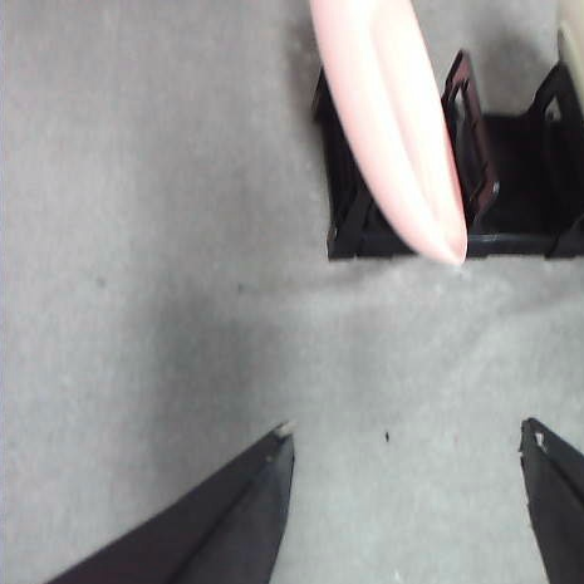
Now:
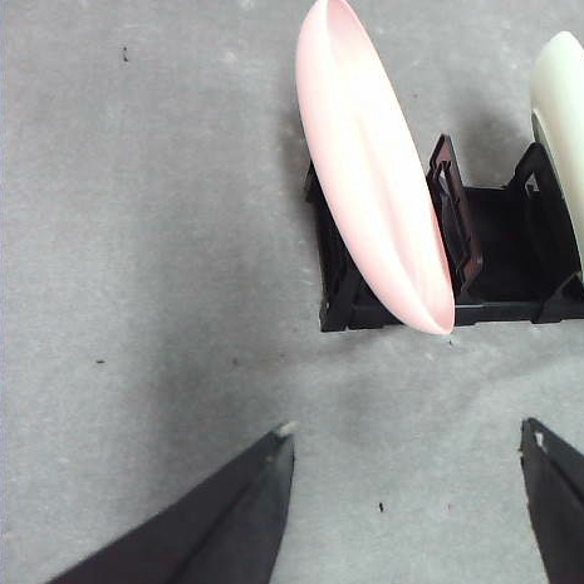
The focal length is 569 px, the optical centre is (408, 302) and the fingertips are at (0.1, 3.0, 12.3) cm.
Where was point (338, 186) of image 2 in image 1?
[353, 107]
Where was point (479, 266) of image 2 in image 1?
[494, 195]
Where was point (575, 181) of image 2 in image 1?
out of view
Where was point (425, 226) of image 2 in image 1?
[439, 152]
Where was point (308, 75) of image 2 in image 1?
out of view
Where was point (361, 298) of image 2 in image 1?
[370, 226]
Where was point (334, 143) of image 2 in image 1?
[349, 62]
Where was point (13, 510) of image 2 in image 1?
[15, 429]
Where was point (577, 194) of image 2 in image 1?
out of view
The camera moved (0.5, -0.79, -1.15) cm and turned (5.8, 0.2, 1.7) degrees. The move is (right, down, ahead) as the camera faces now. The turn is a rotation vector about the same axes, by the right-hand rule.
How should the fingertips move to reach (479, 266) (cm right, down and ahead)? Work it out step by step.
Match in image 1: (494, 195)
Lens distortion: small
Without the rotation = (494, 195) rotated by (-5.8, -0.2, -1.7) degrees = (488, 251)
Parallax in y = 251 - 266 = -15 px
Pixels from centre = 251 - 302 = -51 px
Depth = (focal length * move down - pixels from centre * move ahead) / parallax = (569 * (-0.79) - (-51) * (-1.15)) / (-15) = (-449.51 - 58.65) / (-15) = -508.16 / (-15) = 33.9 cm
Right of the camera = (x - centre x) * depth / focal length = (479 - 408) * 33.9 / 569 = 4.2 cm
Down from the camera = (y - centre y) * depth / focal length = (266 - 302) * 33.9 / 569 = -2.1 cm
From the fingertips = (right, down, depth) - fingertips = (4.2, -2.1, 33.9) - (0.1, 3.0, 12.3) = (4.1, -5.1, 21.6) cm
If I closed now, would that point be between the fingertips? no
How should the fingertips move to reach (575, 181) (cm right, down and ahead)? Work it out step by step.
Match in image 1: out of view, so can't triangulate
Estimated depth ≈ 31.2 cm
Right of the camera = (x - centre x) * depth / focal length = (575 - 408) * 31.2 / 569 = 9.2 cm
Down from the camera = (y - centre y) * depth / focal length = (181 - 302) * 31.2 / 569 = -6.6 cm
From the fingertips = (right, down, depth) - fingertips = (9.2, -6.6, 31.2) - (0.1, 3.0, 12.3) = (9.1, -9.6, 18.9) cm
If I closed now, would that point be between the fingertips? no
